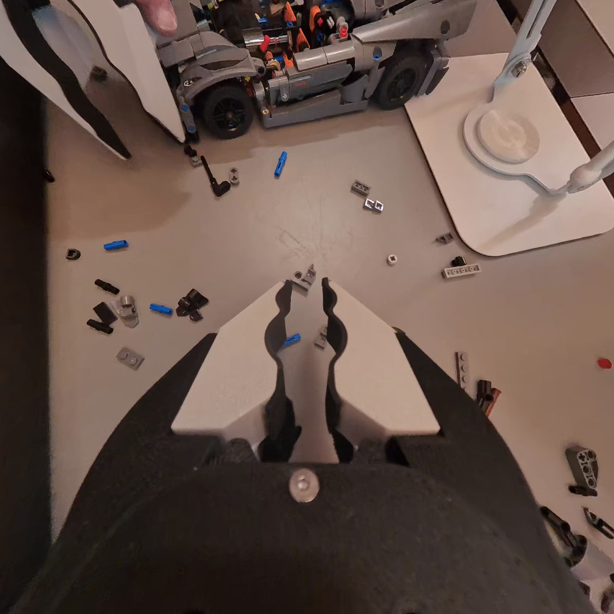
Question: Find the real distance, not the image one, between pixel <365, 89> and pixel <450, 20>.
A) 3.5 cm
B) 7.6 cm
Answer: B

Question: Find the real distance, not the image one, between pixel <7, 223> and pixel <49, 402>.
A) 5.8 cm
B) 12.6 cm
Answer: B

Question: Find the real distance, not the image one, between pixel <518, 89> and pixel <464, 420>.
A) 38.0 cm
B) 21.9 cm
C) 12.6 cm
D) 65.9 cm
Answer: A

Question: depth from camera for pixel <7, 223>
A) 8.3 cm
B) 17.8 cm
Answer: B

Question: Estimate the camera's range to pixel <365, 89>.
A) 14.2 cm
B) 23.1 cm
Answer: B

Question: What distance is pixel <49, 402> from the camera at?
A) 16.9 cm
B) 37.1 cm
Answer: A

